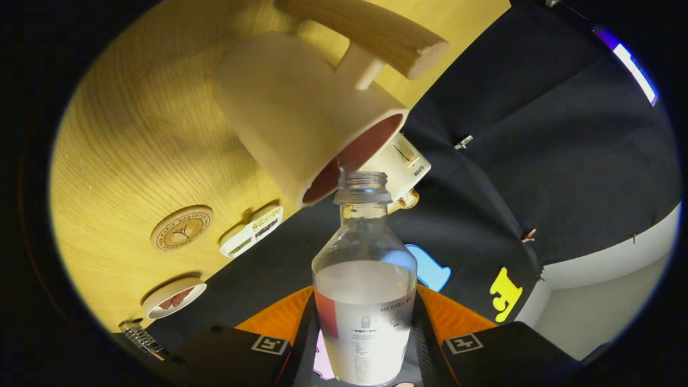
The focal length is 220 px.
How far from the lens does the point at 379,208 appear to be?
0.11 m

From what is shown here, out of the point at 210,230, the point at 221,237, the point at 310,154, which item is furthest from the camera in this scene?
the point at 221,237

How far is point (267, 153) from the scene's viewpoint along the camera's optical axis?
0.09 m

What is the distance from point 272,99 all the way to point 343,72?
0.101 ft

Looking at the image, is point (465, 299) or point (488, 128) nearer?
point (465, 299)

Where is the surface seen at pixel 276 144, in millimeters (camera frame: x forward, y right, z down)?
(80, -26, -22)

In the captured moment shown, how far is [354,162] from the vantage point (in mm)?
146

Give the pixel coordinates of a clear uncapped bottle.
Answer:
(364,280)

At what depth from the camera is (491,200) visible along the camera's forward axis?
100.6cm

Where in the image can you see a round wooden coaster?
(181, 228)

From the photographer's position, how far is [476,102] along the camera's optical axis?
874 mm

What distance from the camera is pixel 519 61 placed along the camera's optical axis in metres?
0.59

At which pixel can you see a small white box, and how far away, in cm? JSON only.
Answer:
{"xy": [251, 231], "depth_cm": 35.5}

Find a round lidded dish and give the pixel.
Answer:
(174, 297)

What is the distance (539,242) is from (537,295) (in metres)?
0.44

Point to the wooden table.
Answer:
[137,134]

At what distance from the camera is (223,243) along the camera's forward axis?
30.3cm

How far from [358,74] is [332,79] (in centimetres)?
1.2

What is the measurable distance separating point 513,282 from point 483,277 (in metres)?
0.29

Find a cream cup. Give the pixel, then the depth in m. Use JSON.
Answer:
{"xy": [301, 111], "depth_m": 0.074}

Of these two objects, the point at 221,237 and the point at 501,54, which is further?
the point at 501,54

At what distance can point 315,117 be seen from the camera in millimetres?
73

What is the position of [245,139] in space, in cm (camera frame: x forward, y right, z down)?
(9.5, -4.9, -3.0)
